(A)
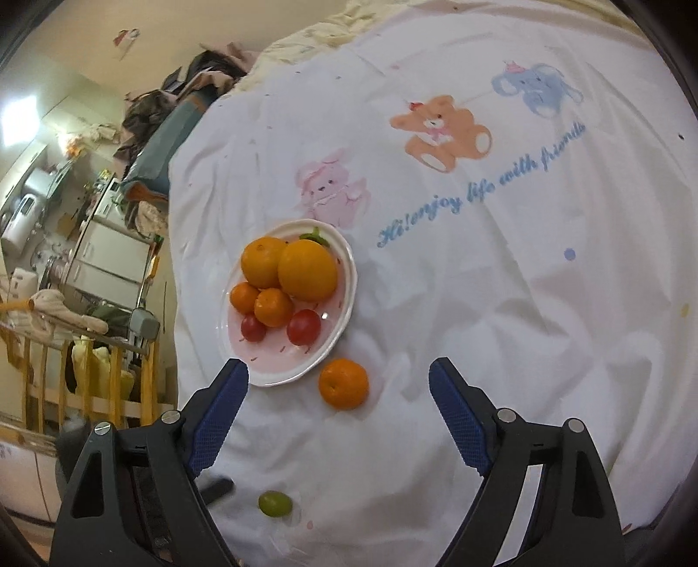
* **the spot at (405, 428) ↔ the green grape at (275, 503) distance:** 14.9 cm
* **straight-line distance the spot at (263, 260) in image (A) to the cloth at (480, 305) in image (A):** 22.4 cm
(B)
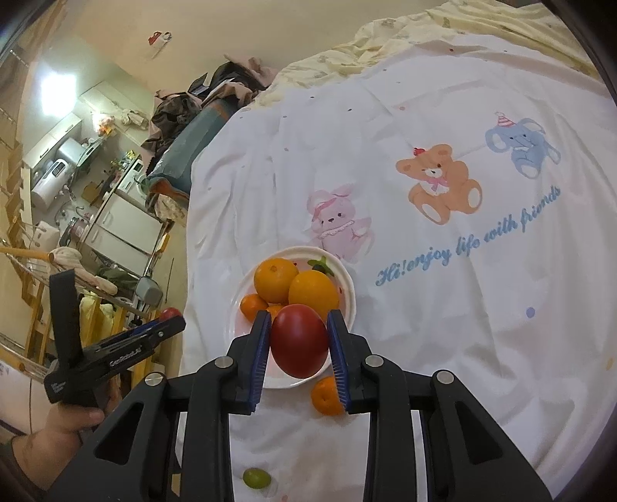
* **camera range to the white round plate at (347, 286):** 27.4 cm
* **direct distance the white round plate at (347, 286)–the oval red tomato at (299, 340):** 18.0 cm
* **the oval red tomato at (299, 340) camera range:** 10.4 cm
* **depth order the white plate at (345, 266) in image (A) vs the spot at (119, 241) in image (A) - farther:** the spot at (119, 241) in image (A)
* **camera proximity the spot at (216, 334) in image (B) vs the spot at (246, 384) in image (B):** the spot at (246, 384) in image (B)
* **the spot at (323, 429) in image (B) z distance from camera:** 21.0 cm
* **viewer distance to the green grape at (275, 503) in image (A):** 19.2 cm
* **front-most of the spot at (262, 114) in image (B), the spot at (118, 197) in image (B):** the spot at (262, 114) in image (B)
